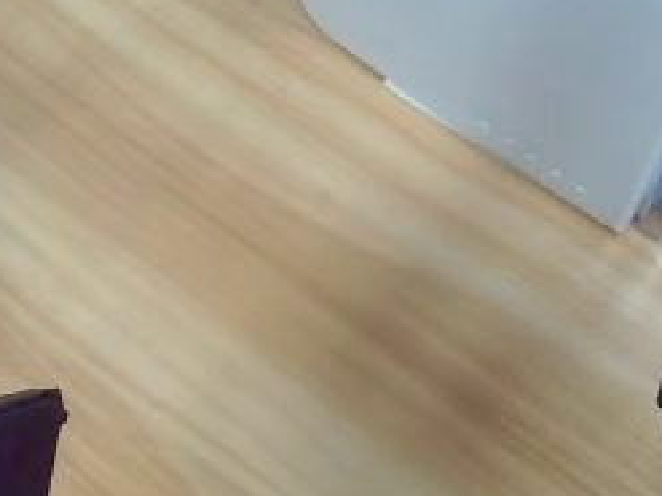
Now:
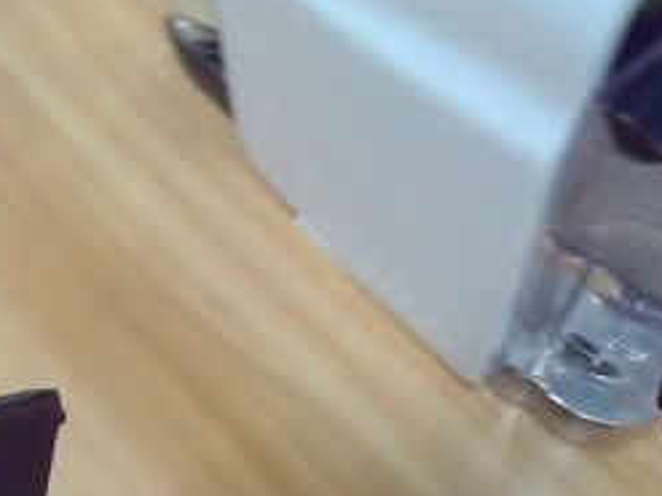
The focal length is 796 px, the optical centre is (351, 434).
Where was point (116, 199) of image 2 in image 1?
[192, 109]
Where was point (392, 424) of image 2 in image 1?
[539, 291]
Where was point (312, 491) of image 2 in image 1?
[473, 379]
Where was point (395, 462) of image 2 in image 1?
[550, 331]
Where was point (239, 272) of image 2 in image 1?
[341, 160]
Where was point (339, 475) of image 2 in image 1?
[496, 357]
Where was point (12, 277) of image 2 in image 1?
[116, 223]
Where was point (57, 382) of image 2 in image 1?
[195, 322]
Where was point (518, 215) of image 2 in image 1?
out of view
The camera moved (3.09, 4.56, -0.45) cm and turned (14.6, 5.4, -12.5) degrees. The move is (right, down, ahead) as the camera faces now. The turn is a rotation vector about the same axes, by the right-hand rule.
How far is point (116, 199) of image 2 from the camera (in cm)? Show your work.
In image 1: (192, 109)
Lens distortion: small
Corrected for the turn = (192, 109) rotated by (-14.6, -5.4, 12.5) degrees = (177, 290)
Disparity in y = 290 - 199 = 91 px
Pixels from centre = 290 - 434 = -144 px
Depth = (focal length * move down - pixels from centre * move ahead) / disparity = (796 * 4.56 - (-144) * (-0.45)) / 91 = (3629.76 - 64.8) / 91 = 3564.96 / 91 = 39.2 cm
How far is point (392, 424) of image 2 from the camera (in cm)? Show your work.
In image 1: (539, 291)
Lens distortion: small
Corrected for the turn = (539, 291) rotated by (-14.6, -5.4, 12.5) degrees = (464, 530)
Disparity in y = 530 - 424 = 106 px
Pixels from centre = 530 - 434 = 96 px
Depth = (focal length * move down - pixels from centre * move ahead) / disparity = (796 * 4.56 - 96 * (-0.45)) / 106 = (3629.76 - (-43.2)) / 106 = 3672.96 / 106 = 34.7 cm
